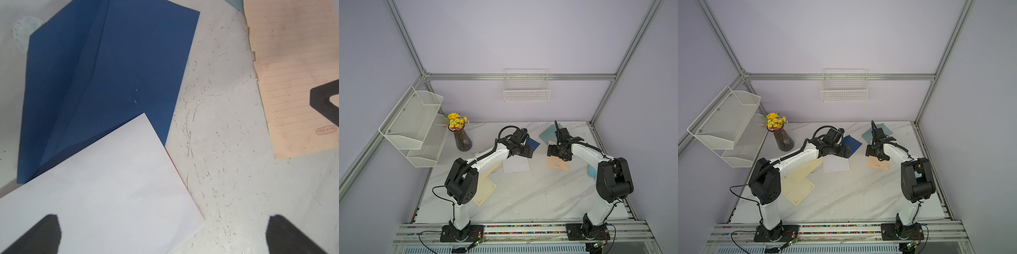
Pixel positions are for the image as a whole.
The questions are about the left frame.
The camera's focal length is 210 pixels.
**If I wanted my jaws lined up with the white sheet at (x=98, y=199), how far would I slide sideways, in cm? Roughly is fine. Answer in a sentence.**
The left/right displacement of the white sheet at (x=98, y=199) relative to the tool tip is 7 cm to the left.

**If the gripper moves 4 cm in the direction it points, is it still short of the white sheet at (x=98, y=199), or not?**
Yep

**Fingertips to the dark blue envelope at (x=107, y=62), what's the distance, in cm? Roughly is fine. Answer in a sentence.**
The separation between the fingertips and the dark blue envelope at (x=107, y=62) measures 17 cm.

